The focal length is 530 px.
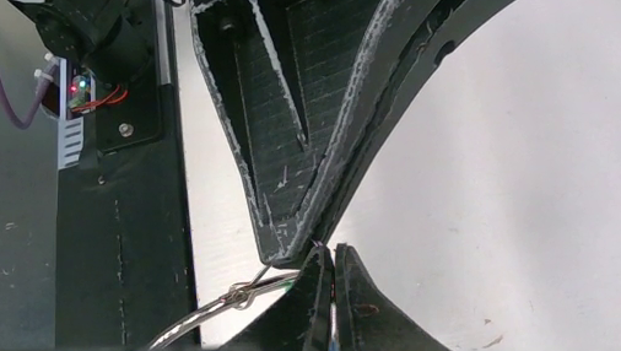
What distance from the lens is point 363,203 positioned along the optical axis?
0.463 metres

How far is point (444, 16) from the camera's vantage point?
157 millimetres

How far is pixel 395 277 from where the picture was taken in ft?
1.410

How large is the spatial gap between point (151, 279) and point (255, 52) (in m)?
0.356

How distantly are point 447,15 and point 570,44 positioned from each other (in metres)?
0.388

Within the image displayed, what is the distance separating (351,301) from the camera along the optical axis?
10.0 cm

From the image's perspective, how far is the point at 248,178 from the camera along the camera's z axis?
0.560 feet

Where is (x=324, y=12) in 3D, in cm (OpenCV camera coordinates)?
(0.5, -4.9, 16.2)

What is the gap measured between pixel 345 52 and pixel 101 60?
0.439m

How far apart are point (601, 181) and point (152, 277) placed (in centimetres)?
39.7

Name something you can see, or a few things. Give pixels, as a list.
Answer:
- ring [209,314]

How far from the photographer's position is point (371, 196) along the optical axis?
18.27 inches

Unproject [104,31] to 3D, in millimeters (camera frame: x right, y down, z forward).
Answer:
(-189, -133, 504)

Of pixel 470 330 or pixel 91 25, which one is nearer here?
pixel 470 330

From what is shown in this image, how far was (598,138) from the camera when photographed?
44.0 cm

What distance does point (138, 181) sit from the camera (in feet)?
1.724

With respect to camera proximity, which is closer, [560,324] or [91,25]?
[560,324]
